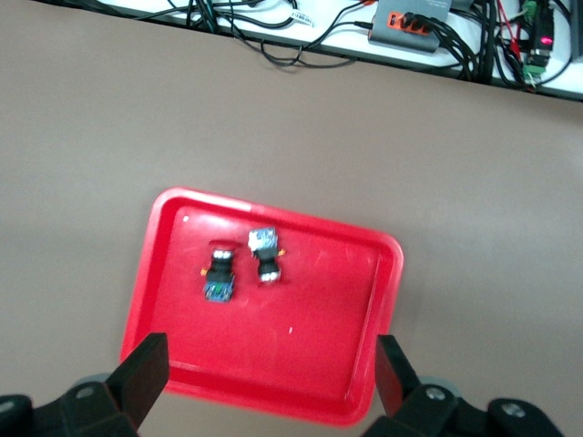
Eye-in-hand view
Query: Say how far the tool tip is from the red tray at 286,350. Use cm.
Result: About 34.0 cm straight-line.
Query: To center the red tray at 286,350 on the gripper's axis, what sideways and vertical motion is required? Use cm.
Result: You'd move 0.1 cm left and 14.1 cm down.
